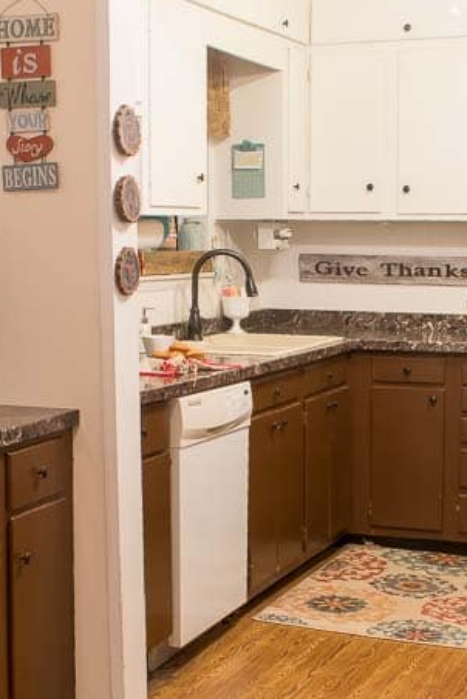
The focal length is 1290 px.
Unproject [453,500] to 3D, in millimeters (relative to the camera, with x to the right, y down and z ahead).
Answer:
(920, 629, 5355)

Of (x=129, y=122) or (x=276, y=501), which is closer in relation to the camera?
(x=129, y=122)

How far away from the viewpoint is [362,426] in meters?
5.45

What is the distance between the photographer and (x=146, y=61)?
14.4 feet

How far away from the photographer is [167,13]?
4.52m

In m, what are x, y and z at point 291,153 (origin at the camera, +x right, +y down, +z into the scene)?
(0.25, -0.86, 5.71)

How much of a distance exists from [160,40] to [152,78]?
0.15 metres

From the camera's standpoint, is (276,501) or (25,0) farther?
(276,501)

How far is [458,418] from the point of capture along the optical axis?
531 centimetres

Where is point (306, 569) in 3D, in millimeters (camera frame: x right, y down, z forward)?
(296, 888, 5170)

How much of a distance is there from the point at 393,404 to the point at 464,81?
143cm

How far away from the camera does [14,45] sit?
3.35m

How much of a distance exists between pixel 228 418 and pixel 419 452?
1478 millimetres

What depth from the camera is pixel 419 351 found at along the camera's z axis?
17.5 ft

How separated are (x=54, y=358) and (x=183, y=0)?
1.80 metres

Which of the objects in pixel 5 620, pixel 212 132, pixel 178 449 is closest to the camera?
pixel 5 620

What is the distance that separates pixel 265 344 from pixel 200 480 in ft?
4.26

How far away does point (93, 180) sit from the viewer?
331cm

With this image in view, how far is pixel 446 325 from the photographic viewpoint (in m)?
5.87

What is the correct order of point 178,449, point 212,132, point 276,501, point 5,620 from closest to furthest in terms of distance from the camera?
point 5,620
point 178,449
point 276,501
point 212,132

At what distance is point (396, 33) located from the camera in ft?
18.7

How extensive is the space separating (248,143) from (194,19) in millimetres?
1042

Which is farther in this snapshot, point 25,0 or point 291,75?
point 291,75
